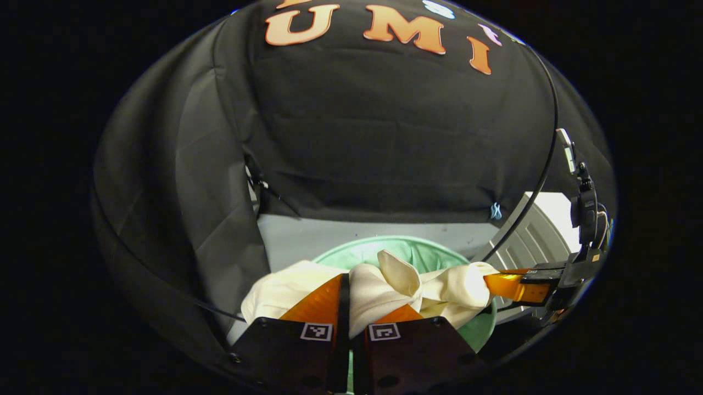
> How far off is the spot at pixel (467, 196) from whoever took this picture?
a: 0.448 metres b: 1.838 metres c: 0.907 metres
c
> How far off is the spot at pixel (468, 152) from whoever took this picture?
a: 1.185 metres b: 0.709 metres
b
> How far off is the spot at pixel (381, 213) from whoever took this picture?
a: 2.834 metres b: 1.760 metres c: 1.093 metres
c
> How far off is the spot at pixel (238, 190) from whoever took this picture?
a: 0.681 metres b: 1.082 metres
a
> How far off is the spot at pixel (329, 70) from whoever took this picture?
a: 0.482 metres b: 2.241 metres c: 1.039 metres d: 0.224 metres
a
